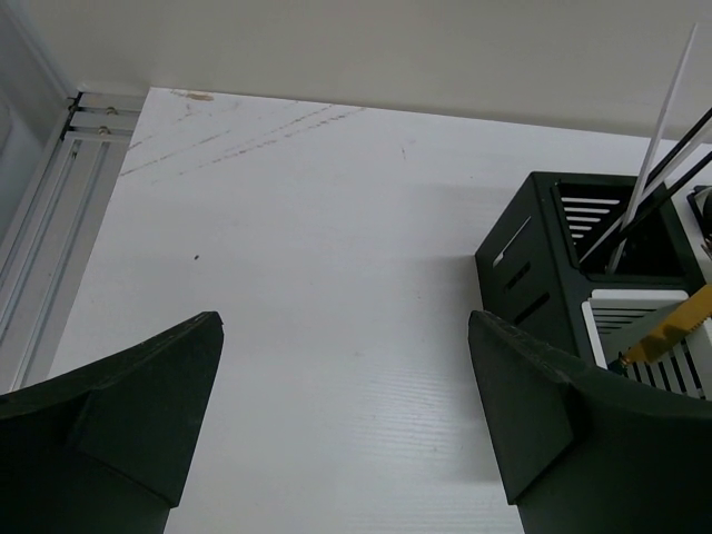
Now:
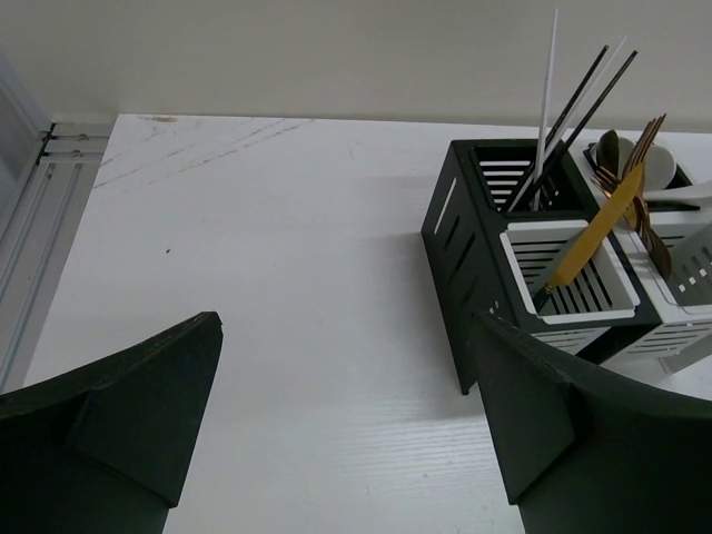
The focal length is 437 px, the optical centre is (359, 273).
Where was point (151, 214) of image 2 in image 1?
[180, 211]
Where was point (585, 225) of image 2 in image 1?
[684, 298]
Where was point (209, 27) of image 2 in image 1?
out of view
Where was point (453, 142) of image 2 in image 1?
[533, 174]
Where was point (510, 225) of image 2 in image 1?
[594, 291]
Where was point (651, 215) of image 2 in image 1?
out of view
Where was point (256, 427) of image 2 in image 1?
[279, 472]
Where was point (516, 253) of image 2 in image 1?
[596, 319]
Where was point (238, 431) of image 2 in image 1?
[260, 474]
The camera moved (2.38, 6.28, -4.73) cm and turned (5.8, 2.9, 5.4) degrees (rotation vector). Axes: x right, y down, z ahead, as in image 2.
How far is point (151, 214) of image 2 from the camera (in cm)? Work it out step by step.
In image 1: (180, 211)
Lens distortion: small
Without the rotation = (180, 211) rotated by (-5.8, -2.9, -5.4) degrees = (152, 273)
Parallax in y = 273 - 214 = 59 px
Pixels from centre = 273 - 273 = 0 px
Depth = (focal length * move down - pixels from centre * move ahead) / parallax = (437 * 6.28 - 0 * (-4.73)) / 59 = (2744.36 - 0) / 59 = 2744.36 / 59 = 46.5 cm
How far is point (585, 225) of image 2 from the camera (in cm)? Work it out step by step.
In image 1: (684, 298)
Lens distortion: small
Without the rotation = (684, 298) rotated by (-5.8, -2.9, -5.4) degrees = (656, 312)
Parallax in y = 312 - 225 = 87 px
Pixels from centre = 312 - 273 = 39 px
Depth = (focal length * move down - pixels from centre * move ahead) / parallax = (437 * 6.28 - 39 * (-4.73)) / 87 = (2744.36 - (-184.47)) / 87 = 2928.83 / 87 = 33.7 cm
